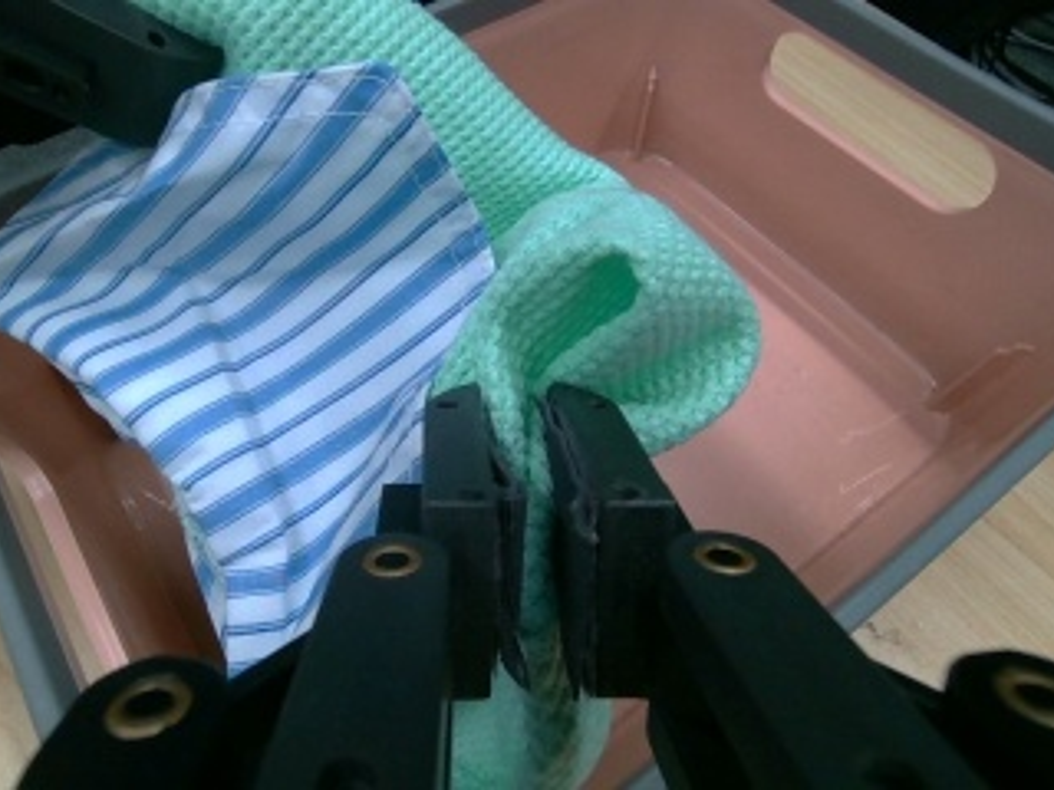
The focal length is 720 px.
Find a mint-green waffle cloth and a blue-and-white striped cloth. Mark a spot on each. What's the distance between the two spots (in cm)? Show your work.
Mint-green waffle cloth: pixel (614, 314), depth ≈ 9.7 cm
Blue-and-white striped cloth: pixel (238, 271), depth ≈ 13.2 cm
Difference in the image plane ≈ 6.3 cm
Depth difference = 13.2 - 9.7 = 3.5 cm
Straight-line distance = √(difference in the image plane² + depth difference²) = √(6.3² + 3.5²) = 7.2 cm
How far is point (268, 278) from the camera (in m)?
0.129
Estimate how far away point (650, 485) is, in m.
0.075
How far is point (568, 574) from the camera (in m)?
0.081
